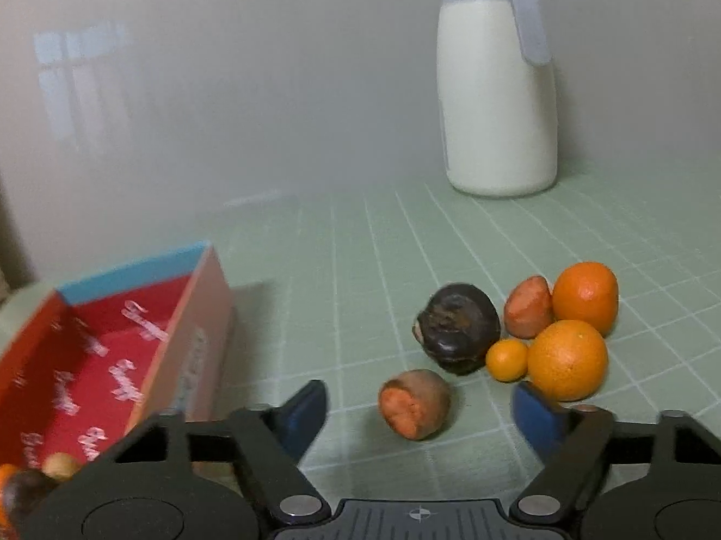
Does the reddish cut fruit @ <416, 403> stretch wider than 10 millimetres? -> Yes.
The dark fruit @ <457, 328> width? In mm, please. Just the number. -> 42
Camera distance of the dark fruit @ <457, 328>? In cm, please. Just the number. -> 21.0
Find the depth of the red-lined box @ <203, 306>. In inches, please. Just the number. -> 8.9
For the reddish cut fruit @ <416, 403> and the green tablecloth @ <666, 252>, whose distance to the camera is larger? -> green tablecloth
